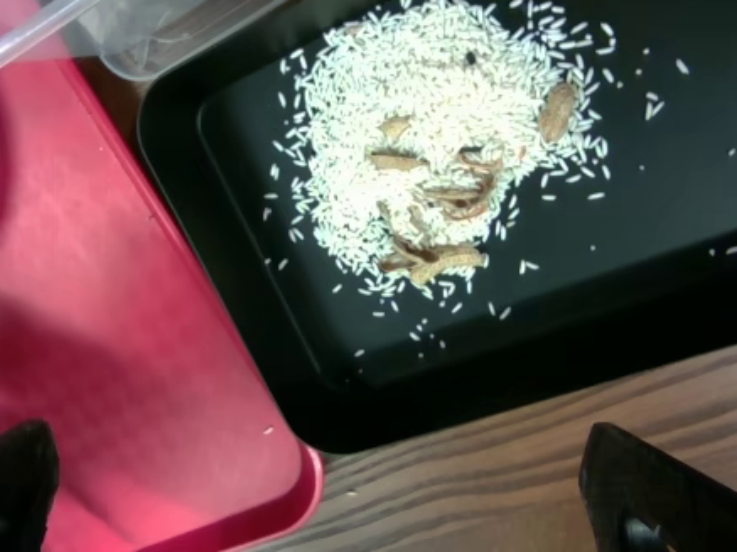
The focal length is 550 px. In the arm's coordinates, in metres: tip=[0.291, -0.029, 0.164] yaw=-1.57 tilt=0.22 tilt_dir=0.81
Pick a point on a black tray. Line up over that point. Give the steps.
Black tray: pixel (629, 306)
Going straight down, the gripper lands at: (377, 223)
Error right in the picture ≈ 0.115 m
Error up in the picture ≈ -0.034 m
Picture right, in the arm's axes = (cos(yaw), sin(yaw)) = (cos(-1.57), sin(-1.57)) = (0.001, -1.000)
Picture up, in the arm's axes = (-sin(yaw), cos(yaw)) = (1.000, 0.001)
Move = error right * picture right + error up * picture up = 0.115 * (0.001, -1.000) + (-0.034) * (1.000, 0.001) = (-0.034, -0.115) m
New position = tip + move = (0.291, -0.029) + (-0.034, -0.115) = (0.257, -0.144) m
Distance to move = sqrt((-0.034)^2 + (-0.115)^2) = 0.120 m
Lined up to begin with (within 0.02 m)? 0.120 >= 0.02, so no
